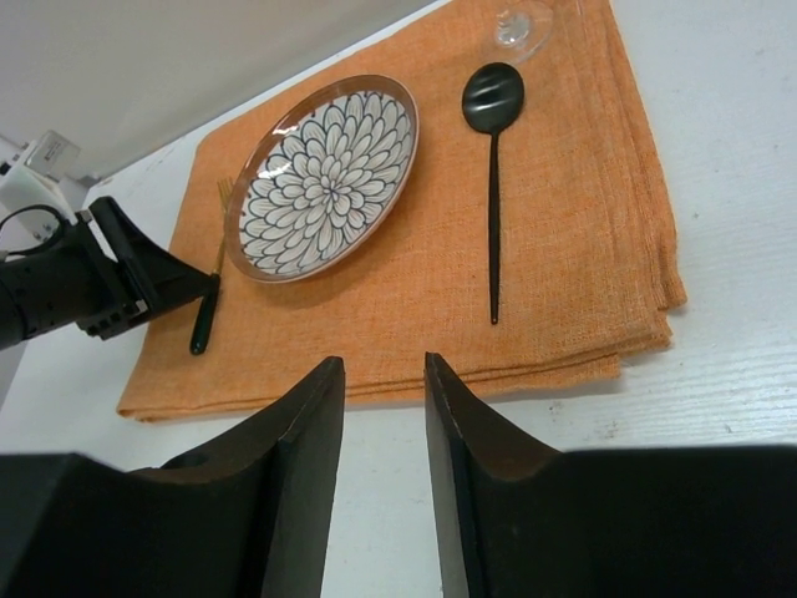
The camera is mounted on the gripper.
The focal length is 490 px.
How far does the arm still need to advance before the fingertips are even with the plate located at (325,175)? Use cm. Tell me briefly.
29.7 cm from the fingertips.
how far ahead of the gripper tips is the fork located at (201,335) along its axis
Use cm. Tell me briefly.
About 18.2 cm.
what's the forward distance to the cloth located at (590,283) from the fingertips along the approach axis
Use cm. Tell me briefly.
About 10.1 cm.
State the lateral offset of the plate located at (325,175) with respect to the gripper tips. Use cm. Answer in a sentence.
It comes to 6.2 cm left.
Lateral offset, tool tip to the cloth located at (590,283)? Use cm. Tell me briefly.
Roughly 11.1 cm right for the cloth located at (590,283).
